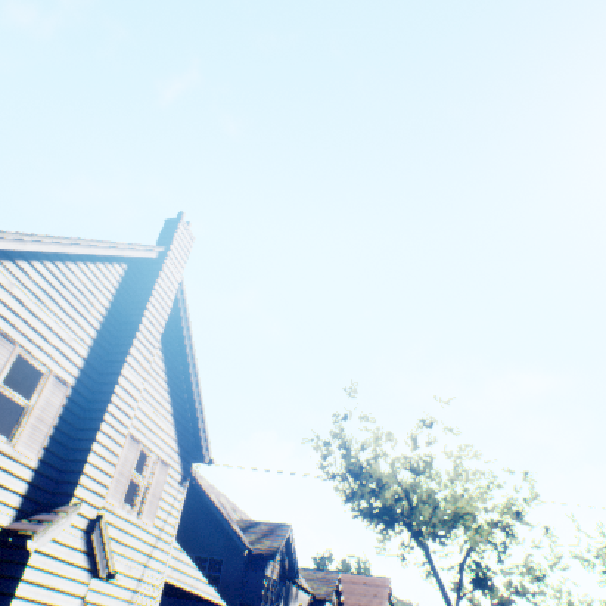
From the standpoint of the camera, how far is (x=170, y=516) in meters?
14.4

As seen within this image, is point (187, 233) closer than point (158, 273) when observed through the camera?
No

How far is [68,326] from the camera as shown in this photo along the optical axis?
10519 millimetres

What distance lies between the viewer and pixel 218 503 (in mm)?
30933

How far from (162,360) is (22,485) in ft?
17.7

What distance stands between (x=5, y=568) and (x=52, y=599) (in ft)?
3.69

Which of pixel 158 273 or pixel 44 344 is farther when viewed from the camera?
pixel 158 273

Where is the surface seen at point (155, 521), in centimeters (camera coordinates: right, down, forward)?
(-416, 594, 1370)

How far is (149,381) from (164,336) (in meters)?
1.45

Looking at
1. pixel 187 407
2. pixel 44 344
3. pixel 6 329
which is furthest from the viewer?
pixel 187 407

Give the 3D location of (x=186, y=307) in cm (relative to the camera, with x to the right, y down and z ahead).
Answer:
(-372, 7, 1476)

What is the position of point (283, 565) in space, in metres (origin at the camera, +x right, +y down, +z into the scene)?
(-1.36, 15.75, 31.07)

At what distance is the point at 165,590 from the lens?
16688 mm

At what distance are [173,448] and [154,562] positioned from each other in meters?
2.86

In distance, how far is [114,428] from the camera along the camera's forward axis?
11.1 m

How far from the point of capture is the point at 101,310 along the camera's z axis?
1159 centimetres

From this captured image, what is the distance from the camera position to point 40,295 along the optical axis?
9730 mm

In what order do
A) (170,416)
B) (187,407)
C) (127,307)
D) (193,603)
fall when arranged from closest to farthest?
(127,307) < (170,416) < (187,407) < (193,603)

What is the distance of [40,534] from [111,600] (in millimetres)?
4161

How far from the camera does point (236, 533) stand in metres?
28.4

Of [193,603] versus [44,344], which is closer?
[44,344]

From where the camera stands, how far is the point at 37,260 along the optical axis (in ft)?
31.6

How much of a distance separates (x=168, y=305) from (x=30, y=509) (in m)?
5.84
